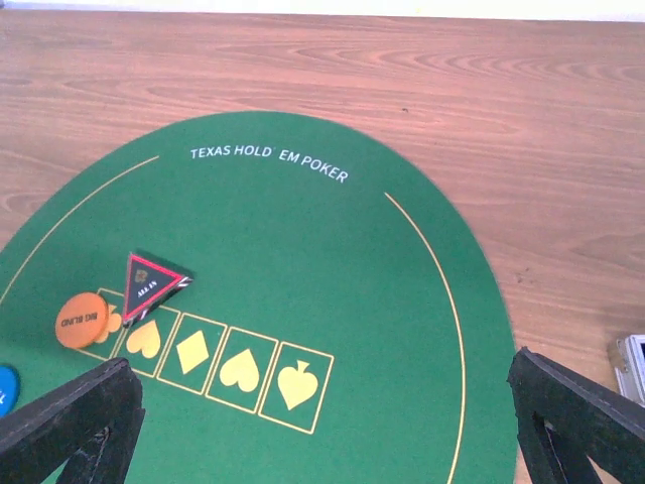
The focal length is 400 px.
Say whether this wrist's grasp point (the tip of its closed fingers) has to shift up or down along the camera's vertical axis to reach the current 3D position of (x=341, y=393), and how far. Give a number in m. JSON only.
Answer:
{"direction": "down", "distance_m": 0.075}

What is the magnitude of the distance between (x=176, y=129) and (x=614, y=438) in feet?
1.420

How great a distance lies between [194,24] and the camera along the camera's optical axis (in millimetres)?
481

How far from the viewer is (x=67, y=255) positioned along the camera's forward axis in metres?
0.377

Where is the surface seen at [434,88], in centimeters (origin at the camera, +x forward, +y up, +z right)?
(37.5, 14.8, 10.6)

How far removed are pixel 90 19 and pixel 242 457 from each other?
1.901 feet

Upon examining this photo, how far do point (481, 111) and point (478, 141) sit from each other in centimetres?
3.3

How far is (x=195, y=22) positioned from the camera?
0.483 meters

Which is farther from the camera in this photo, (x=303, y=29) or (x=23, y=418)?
(x=303, y=29)

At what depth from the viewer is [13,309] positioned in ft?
1.194

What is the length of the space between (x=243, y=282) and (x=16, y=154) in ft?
1.111

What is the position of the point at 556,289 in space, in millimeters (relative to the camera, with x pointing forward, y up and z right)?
(284, -34, 169)

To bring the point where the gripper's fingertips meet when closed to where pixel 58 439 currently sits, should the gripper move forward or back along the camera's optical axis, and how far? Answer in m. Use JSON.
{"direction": "back", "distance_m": 0.028}

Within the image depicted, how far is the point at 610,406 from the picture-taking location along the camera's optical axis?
0.065 metres

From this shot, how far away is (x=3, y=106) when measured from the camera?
1.604ft

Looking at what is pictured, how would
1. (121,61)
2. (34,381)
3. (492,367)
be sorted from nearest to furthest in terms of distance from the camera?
(492,367)
(34,381)
(121,61)

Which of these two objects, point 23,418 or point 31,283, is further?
point 31,283

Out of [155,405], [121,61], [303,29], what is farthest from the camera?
[121,61]

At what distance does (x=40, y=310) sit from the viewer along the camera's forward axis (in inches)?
14.09

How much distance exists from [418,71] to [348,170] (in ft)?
0.431

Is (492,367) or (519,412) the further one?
(492,367)

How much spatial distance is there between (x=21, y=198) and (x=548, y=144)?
525mm

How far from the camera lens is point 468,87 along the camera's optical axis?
14.50 inches

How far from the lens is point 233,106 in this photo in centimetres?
41.4

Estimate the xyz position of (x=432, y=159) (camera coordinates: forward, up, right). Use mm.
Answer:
(344, 73, 95)

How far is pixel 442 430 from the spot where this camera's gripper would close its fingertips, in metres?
0.204

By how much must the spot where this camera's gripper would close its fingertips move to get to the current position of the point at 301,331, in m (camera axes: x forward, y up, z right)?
(0.210, -0.035, -0.018)
